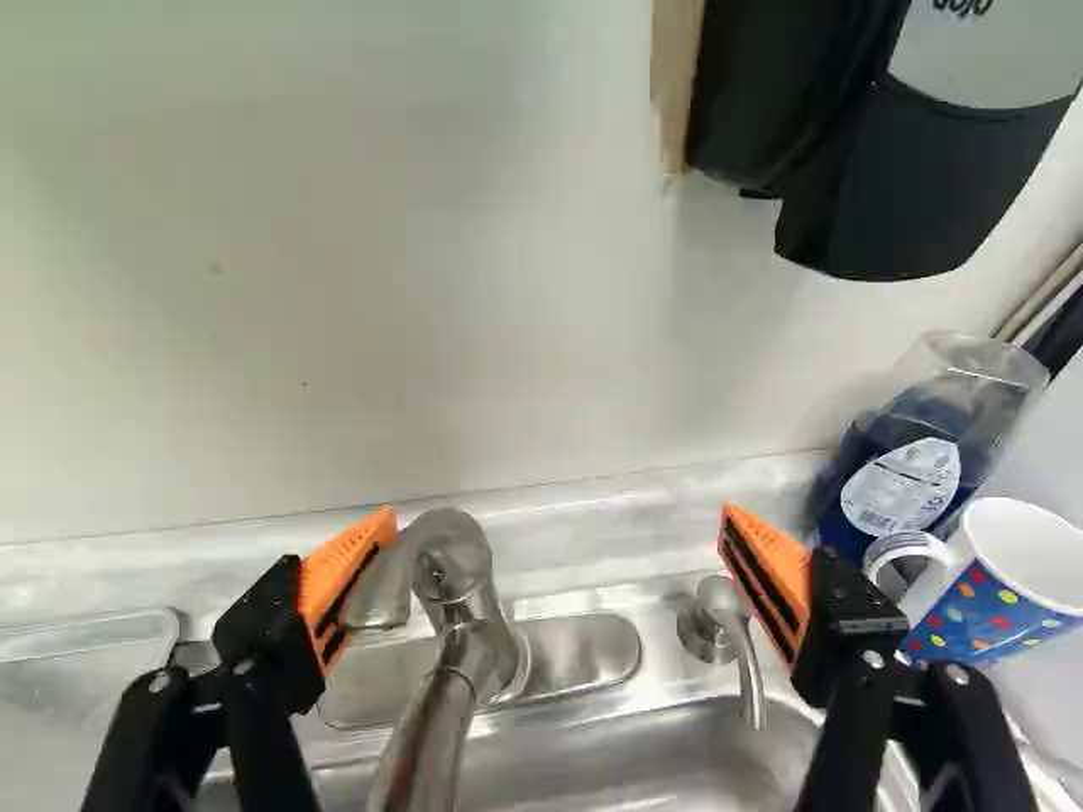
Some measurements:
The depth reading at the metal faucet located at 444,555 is 207mm.
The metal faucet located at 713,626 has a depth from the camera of 323mm.
